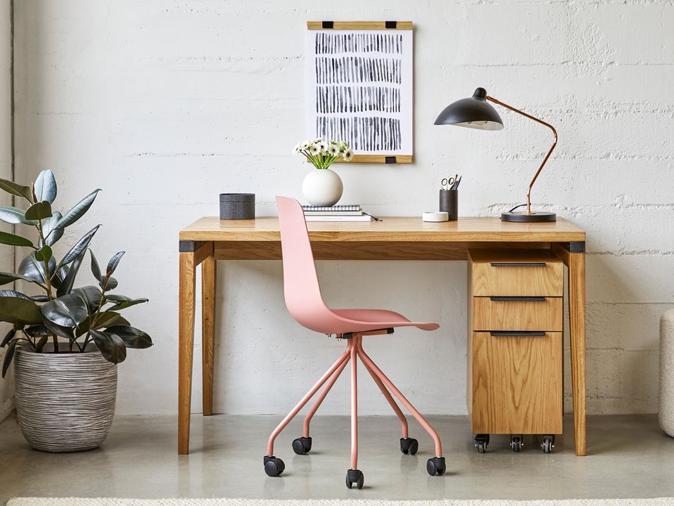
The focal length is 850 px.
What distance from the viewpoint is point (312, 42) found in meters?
3.40

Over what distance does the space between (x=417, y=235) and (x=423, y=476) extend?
2.57ft

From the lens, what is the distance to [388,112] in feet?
11.2

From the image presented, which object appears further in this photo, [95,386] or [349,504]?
[95,386]

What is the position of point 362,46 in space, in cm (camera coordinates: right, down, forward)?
(10, -82, 339)

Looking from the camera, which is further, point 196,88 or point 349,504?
point 196,88

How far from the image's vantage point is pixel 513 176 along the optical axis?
3426mm

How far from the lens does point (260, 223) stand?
3138 millimetres

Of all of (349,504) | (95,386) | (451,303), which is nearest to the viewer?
(349,504)

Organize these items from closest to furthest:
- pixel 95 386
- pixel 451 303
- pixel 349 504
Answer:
pixel 349 504 → pixel 95 386 → pixel 451 303

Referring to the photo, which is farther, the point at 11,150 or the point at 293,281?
the point at 11,150

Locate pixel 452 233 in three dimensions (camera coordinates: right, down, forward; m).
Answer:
(0.38, -0.06, 2.82)

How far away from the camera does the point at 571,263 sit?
9.33ft

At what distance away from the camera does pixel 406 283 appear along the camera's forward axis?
3496mm

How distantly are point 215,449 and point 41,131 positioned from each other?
1.47 metres

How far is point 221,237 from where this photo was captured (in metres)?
2.86

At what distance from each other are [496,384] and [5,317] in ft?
5.43

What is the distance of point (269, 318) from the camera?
3521mm

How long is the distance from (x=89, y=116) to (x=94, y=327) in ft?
3.29

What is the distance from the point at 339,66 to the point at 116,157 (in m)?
0.97

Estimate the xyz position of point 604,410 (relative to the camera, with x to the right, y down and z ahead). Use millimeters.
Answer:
(1101, 647, 3482)

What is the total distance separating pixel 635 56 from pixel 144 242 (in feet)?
6.92

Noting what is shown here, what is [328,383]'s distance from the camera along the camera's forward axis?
2.81 m
